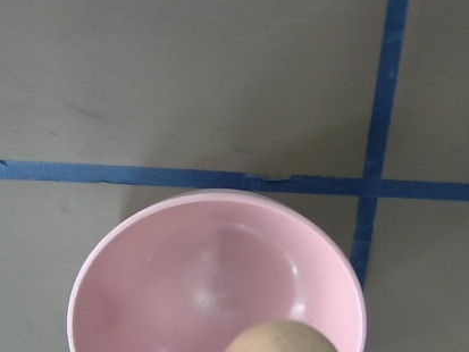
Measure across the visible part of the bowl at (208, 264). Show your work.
Physical span ≈ 12.6 cm
Edges: (69, 337), (347, 260)
Apparent span = sqrt((347 - 69)^2 + (337 - 260)^2) = 288 px
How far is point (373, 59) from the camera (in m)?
0.249
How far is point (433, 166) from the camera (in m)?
0.267
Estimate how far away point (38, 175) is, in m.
0.266
